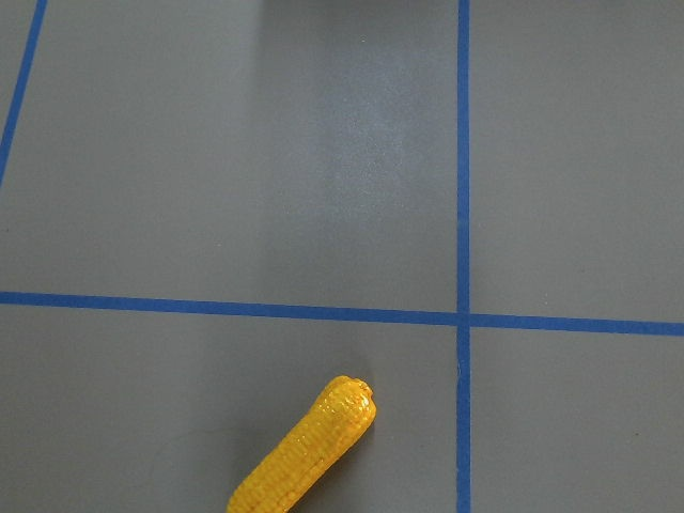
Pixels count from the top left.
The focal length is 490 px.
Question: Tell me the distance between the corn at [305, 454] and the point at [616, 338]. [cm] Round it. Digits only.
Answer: 25

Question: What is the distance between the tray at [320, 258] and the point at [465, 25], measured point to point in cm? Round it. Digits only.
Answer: tray not visible

